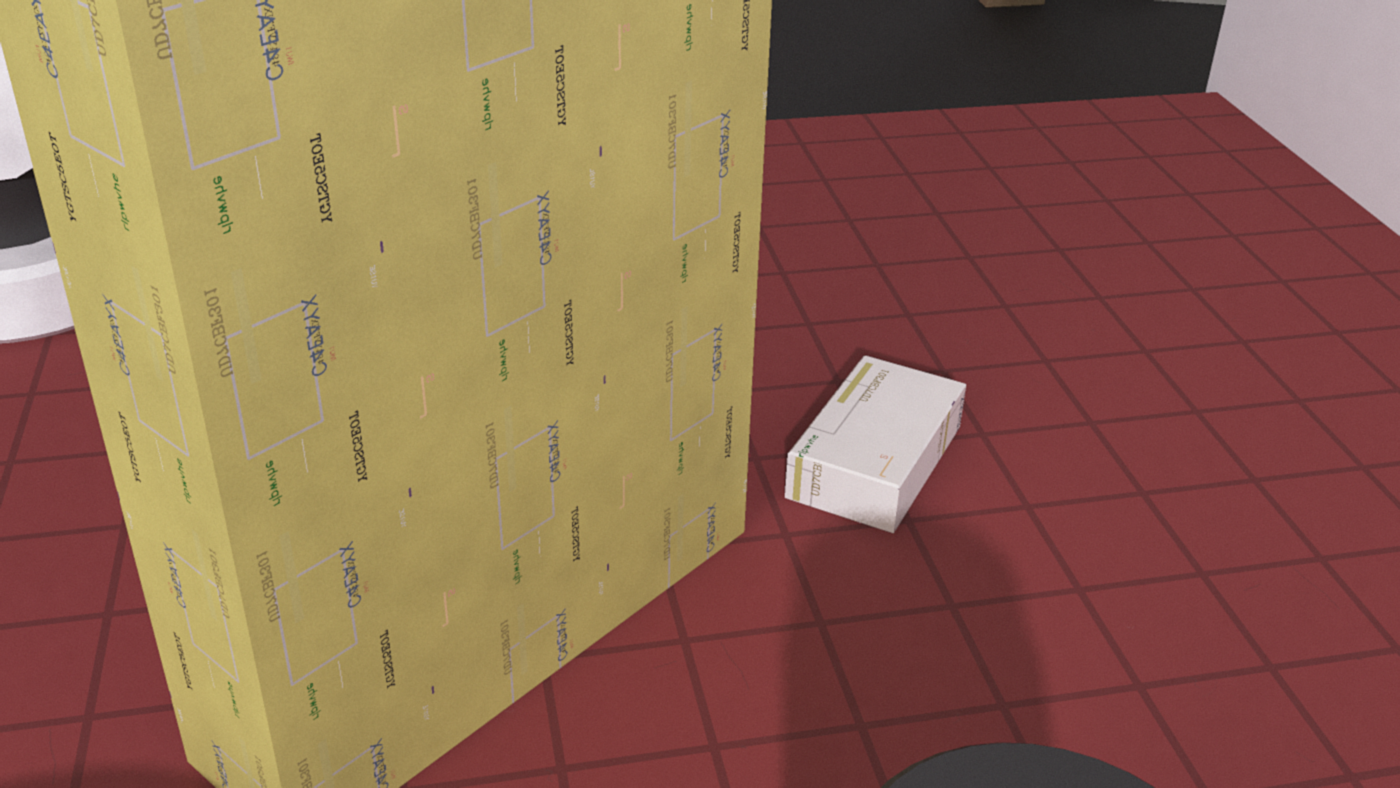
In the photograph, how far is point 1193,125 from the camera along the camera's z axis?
847 millimetres

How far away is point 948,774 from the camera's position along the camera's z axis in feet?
0.876

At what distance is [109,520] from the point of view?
0.528 metres

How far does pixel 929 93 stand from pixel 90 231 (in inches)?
106.46

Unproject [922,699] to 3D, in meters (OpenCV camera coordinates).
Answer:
(0.072, 0.098, 0.464)

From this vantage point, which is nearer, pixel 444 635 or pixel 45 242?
pixel 444 635

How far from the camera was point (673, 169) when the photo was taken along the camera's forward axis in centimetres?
41.3

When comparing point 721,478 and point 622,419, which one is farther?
point 721,478

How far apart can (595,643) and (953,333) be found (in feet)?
0.821

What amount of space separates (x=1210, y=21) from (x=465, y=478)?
10.670ft

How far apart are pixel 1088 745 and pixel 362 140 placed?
0.941ft

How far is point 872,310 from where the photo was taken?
0.664 metres

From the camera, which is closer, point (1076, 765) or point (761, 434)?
point (1076, 765)

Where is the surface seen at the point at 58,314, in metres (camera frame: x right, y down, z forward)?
(-0.278, -0.034, 0.624)

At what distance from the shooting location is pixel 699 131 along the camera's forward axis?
1.362 feet

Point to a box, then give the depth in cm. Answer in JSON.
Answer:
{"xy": [875, 443], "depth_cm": 54.0}

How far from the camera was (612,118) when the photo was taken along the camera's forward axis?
38.4 cm

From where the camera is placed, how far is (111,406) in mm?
354
